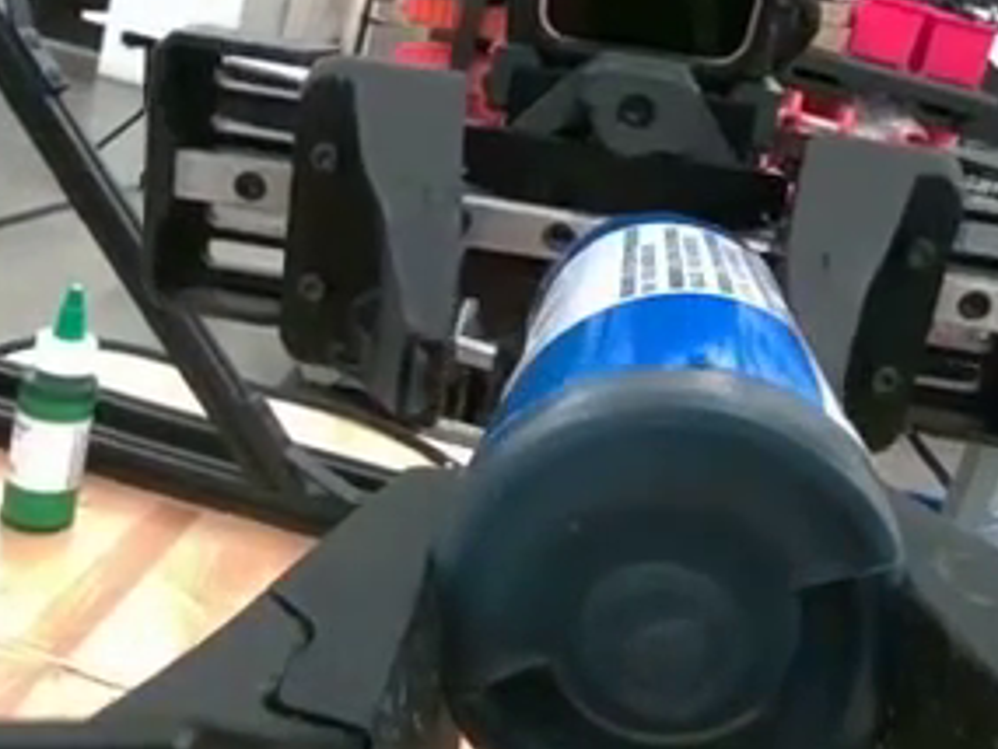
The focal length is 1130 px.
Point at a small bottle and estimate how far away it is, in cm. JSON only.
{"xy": [61, 365], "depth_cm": 52.8}
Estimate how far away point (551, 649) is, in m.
0.080
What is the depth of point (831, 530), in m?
0.078
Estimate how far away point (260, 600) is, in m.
0.073
